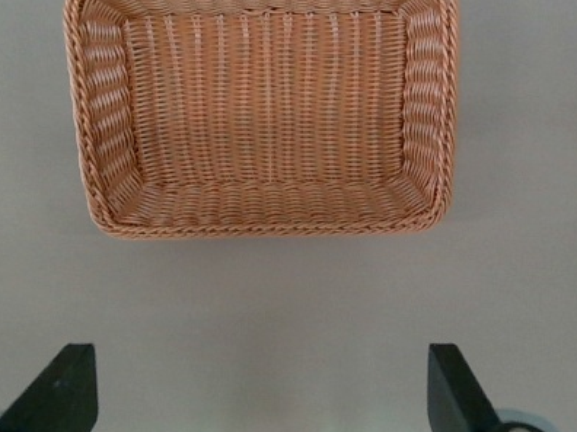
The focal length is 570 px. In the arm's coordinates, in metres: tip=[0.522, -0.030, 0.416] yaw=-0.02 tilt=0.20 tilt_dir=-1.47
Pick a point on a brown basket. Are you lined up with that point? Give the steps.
Brown basket: pixel (254, 101)
Where the gripper would land: (277, 89)
Offset right in the picture ≈ -0.024 m
Offset up in the picture ≈ -0.011 m
Picture right, in the arm's axes = (cos(yaw), sin(yaw)) = (cos(-0.02), sin(-0.02)) = (1.000, -0.020)
Picture up, in the arm's axes = (-sin(yaw), cos(yaw)) = (0.020, 1.000)
Move = offset right × picture right + offset up × picture up = -0.024 × (1.000, -0.020) + (-0.011) × (0.020, 1.000) = (-0.024, -0.011) m
Goal = tip + move = (0.522, -0.030) + (-0.024, -0.011) = (0.498, -0.041) m
Length of the move = √((-0.024)² + (-0.011)²) = 0.026 m
Lined up (within 0.02 m)? 0.026 ≥ 0.02, so no
